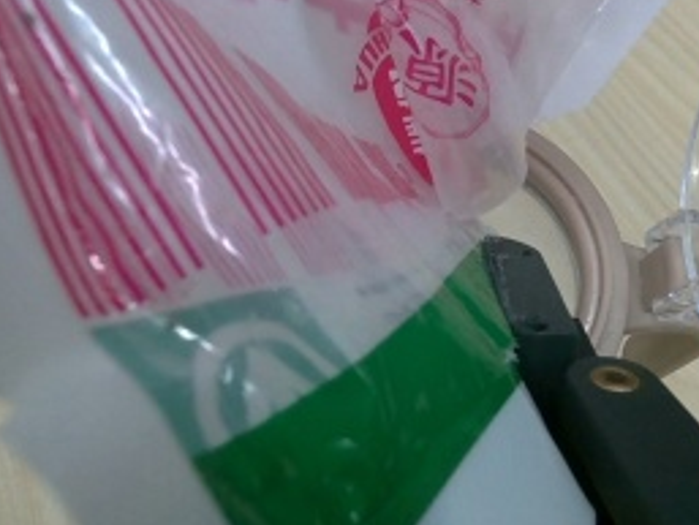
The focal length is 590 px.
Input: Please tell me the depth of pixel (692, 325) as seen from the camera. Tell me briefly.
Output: I'd estimate 11.6 cm.
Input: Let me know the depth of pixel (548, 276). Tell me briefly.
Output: Close to 9.1 cm.
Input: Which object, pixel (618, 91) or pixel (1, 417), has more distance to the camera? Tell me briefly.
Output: It's pixel (618, 91).
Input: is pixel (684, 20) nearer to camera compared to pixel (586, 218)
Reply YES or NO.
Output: NO
